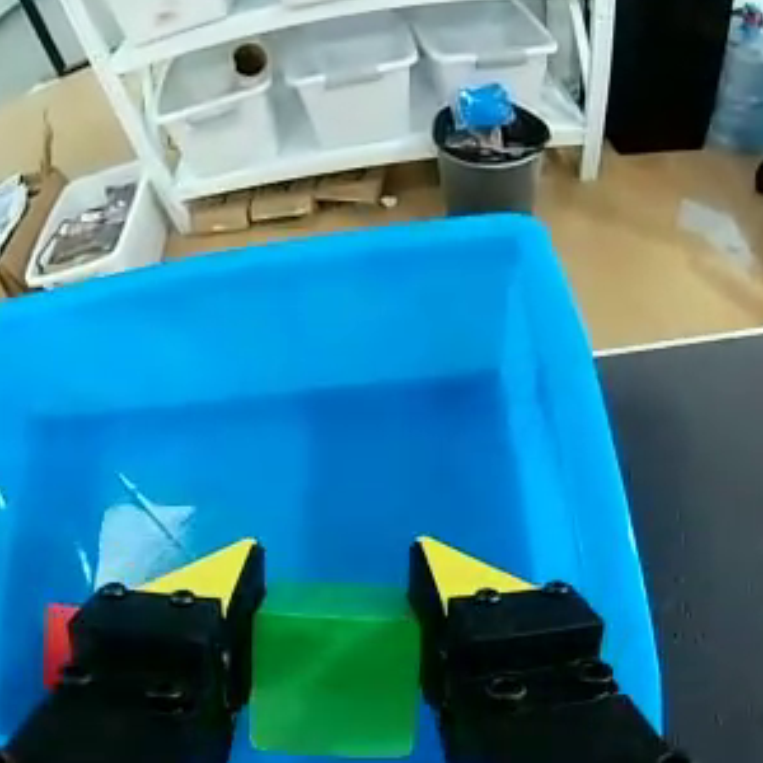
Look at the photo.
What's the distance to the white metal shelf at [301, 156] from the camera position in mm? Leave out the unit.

1258

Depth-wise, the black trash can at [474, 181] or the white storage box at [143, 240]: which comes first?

black trash can

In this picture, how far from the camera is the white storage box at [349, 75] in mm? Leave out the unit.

1079

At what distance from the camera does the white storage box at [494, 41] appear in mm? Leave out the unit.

1091

